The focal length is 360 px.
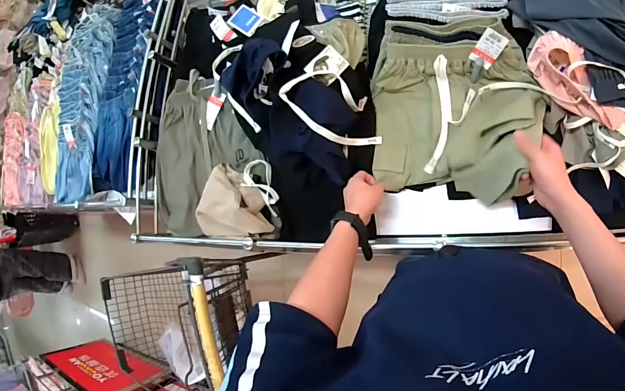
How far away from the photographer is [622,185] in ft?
1.694

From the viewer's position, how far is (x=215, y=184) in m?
0.796

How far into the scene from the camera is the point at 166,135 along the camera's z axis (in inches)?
34.54

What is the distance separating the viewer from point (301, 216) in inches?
29.02

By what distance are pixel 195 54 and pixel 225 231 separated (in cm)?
48.5

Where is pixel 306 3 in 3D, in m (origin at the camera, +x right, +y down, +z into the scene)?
(-0.039, -0.440, 0.756)

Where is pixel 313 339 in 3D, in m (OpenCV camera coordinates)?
(-0.006, 0.171, 0.409)

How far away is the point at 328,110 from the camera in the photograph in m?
0.638

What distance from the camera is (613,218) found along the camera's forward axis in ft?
1.771

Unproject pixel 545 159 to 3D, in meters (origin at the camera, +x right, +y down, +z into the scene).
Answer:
(0.324, -0.051, 0.424)

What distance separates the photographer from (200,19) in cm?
90.7

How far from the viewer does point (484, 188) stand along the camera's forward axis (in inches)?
22.77

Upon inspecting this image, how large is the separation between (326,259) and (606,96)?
0.563 meters

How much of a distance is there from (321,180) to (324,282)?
265 millimetres

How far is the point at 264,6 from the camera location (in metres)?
0.853
